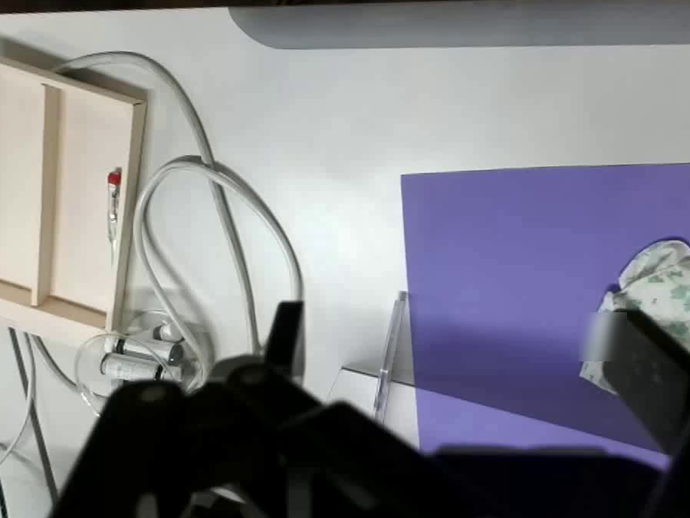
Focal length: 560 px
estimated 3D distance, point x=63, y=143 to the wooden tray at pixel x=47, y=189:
2.1 inches
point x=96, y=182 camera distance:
23.0 inches
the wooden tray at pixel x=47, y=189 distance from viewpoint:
23.4 inches
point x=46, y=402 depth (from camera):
29.2 inches
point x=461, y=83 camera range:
18.5 inches
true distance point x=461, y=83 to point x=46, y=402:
25.6 inches
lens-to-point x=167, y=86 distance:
21.1 inches
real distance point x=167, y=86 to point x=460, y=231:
12.1 inches
